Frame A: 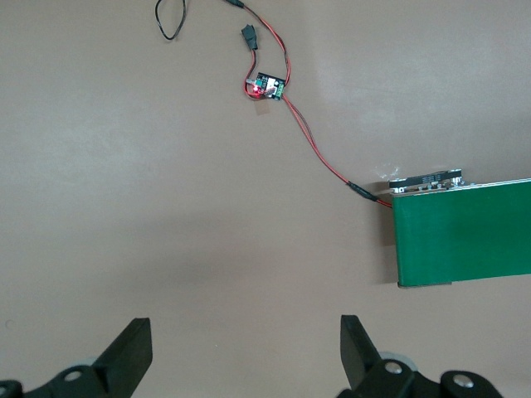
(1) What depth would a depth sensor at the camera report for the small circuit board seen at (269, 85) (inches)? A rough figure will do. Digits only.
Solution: 21
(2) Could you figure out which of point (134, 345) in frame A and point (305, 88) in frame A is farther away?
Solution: point (305, 88) in frame A
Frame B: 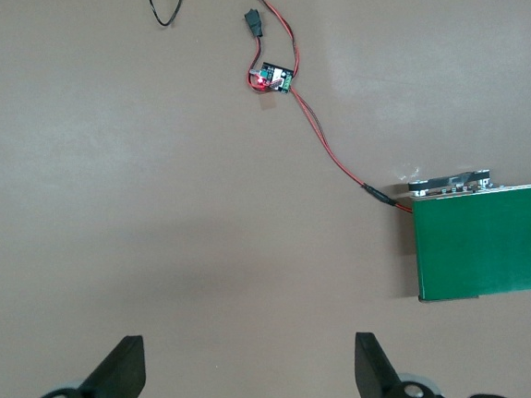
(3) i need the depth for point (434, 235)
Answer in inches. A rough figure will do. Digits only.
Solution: 20
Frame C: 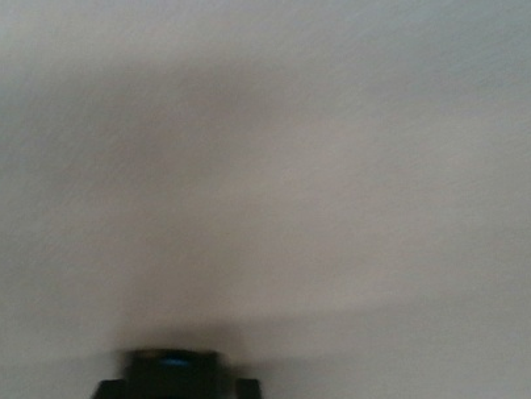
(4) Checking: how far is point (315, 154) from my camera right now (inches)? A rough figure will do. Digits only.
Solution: 5
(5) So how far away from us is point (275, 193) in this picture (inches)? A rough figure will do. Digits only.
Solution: 5
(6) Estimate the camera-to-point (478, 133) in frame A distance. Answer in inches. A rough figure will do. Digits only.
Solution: 21
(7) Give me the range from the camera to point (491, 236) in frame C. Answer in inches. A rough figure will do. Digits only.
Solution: 6
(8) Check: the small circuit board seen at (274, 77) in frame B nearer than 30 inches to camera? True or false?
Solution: true
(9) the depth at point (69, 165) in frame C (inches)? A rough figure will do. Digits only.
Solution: 5
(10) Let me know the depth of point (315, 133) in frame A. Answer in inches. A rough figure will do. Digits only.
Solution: 22
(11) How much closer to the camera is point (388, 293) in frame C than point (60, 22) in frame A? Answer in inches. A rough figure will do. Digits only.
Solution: 16
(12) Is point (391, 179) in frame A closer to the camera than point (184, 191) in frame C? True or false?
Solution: false
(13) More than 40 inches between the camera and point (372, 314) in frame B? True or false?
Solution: false
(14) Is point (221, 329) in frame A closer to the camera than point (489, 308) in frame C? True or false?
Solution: false
